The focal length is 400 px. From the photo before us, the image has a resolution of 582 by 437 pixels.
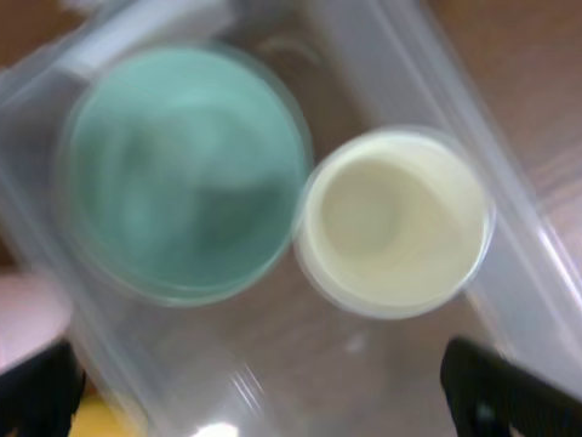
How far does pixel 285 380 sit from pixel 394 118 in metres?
0.188

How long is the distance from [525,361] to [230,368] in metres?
0.194

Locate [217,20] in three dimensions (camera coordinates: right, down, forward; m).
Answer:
(-0.047, -0.126, 0.247)

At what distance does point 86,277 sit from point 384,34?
0.255 m

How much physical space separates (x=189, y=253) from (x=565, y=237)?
0.757 feet

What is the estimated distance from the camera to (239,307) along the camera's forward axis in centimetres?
26.6

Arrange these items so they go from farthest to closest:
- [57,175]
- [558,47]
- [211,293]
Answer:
[57,175]
[558,47]
[211,293]

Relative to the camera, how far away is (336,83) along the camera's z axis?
9.77 inches

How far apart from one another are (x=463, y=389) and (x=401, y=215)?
0.175 metres

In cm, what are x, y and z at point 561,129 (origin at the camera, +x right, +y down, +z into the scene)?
(16.2, -5.3, 24.5)

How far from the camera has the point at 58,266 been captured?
27.0 cm

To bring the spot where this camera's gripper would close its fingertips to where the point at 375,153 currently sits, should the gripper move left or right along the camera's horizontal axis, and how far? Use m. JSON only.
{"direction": "right", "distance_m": 0.059}

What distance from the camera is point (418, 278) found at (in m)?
0.245

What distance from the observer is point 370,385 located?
26.8cm

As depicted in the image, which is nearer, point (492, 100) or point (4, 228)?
point (492, 100)

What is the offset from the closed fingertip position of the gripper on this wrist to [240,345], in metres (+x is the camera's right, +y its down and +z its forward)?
(-0.028, 0.053, 0.174)

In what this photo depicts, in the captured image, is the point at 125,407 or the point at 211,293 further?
the point at 125,407

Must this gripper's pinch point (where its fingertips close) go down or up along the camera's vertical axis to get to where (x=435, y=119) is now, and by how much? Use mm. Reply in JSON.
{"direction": "up", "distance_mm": 95}

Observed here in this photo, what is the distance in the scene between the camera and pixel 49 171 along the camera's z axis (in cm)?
26.2

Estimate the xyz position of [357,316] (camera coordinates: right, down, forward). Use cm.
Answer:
(4.3, 6.5, 26.3)

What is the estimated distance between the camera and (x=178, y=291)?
0.213 metres

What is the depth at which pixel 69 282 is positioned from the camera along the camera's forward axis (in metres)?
0.270

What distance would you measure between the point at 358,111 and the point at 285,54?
0.191 feet

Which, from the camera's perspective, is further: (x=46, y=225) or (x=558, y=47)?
(x=46, y=225)

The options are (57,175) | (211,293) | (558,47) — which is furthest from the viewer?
(57,175)

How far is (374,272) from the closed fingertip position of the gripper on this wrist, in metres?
0.170

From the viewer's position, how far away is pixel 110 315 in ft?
0.891
